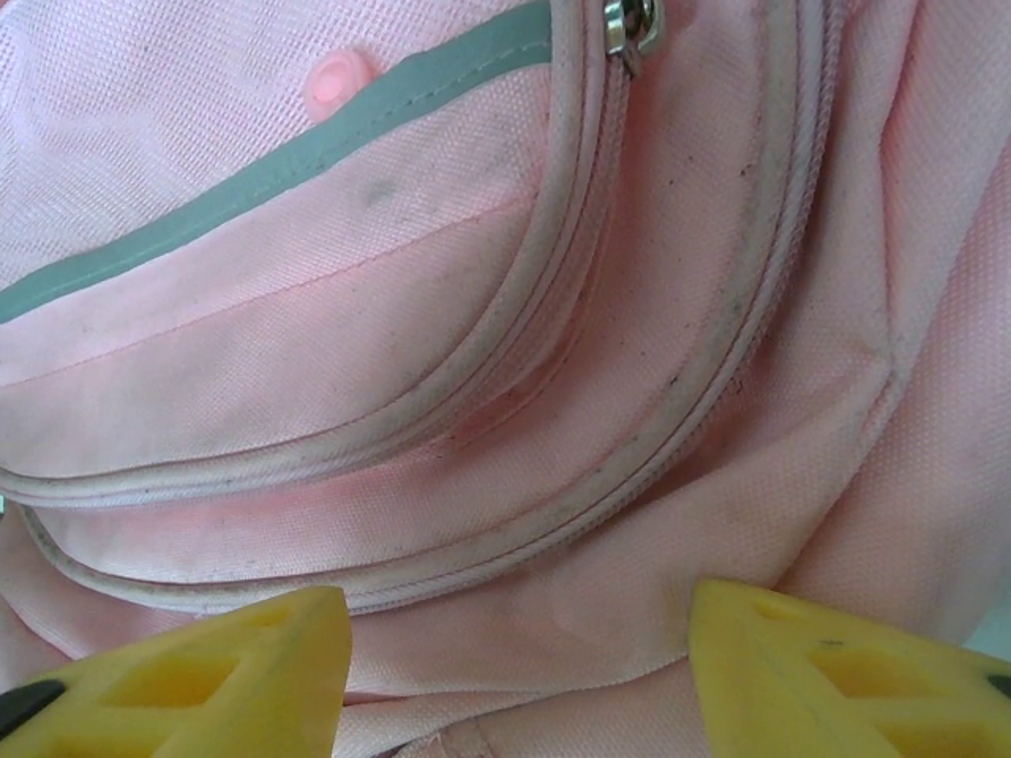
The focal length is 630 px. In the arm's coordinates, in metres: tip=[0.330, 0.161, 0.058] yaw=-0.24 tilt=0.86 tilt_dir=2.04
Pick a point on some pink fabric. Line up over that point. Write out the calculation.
Pink fabric: pixel (522, 632)
Going straight down, the gripper lands at: (551, 606)
Offset right in the picture ≈ -0.005 m
Offset up in the picture ≈ -0.004 m
Picture right, in the arm's axes = (cos(yaw), sin(yaw)) = (cos(-0.24), sin(-0.24)) = (0.971, -0.238)
Picture up, in the arm's axes = (-sin(yaw), cos(yaw)) = (0.238, 0.971)
Move = offset right × picture right + offset up × picture up = -0.005 × (0.971, -0.238) + (-0.004) × (0.238, 0.971) = (-0.006, -0.003) m
New position = tip + move = (0.330, 0.161) + (-0.006, -0.003) = (0.324, 0.158) m
Length of the move = √((-0.006)² + (-0.003)²) = 0.007 m
Already lined up (within 0.02 m)? 0.007 < 0.02, so yes
